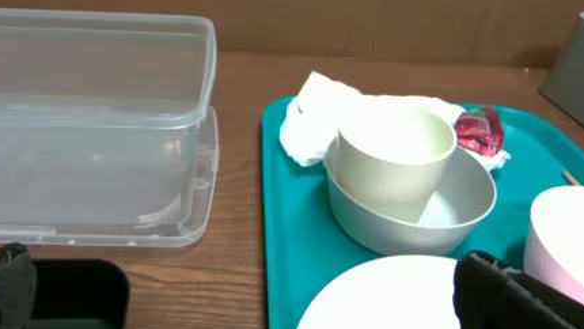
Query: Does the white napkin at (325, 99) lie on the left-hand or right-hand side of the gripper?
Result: Right.
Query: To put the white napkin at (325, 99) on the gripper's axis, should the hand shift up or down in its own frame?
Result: Down.
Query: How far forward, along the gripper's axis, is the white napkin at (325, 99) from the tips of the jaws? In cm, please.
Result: 33.7 cm.
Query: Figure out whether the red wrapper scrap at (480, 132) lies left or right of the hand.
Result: Right.
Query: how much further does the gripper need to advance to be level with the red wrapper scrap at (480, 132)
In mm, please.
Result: 284 mm.
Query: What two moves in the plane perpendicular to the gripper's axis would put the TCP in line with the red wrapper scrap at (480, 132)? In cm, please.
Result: Right by 21.3 cm; down by 12.2 cm.
